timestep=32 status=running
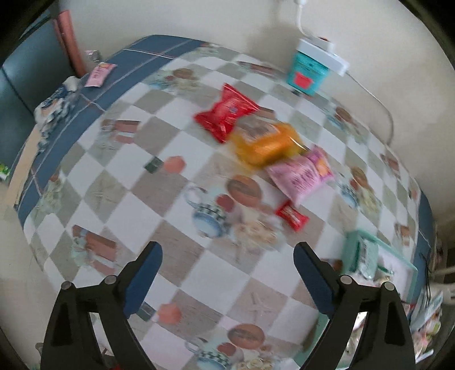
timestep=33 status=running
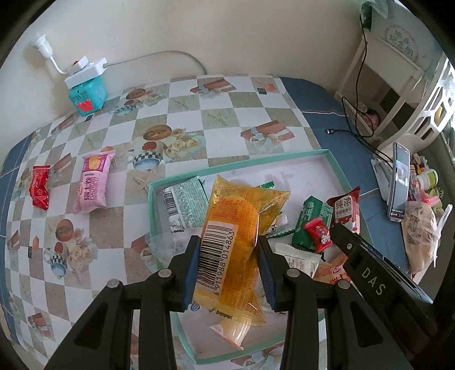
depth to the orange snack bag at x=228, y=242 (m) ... 0.112
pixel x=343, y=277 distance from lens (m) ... 0.166
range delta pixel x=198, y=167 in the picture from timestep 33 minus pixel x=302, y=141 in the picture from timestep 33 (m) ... -0.042
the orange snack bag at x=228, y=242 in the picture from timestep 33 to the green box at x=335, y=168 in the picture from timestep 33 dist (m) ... 0.250
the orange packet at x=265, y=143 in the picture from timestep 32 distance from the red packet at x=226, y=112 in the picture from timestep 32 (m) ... 0.074
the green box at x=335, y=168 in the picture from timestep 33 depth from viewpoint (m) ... 0.257
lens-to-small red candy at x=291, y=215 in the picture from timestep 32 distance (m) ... 0.220
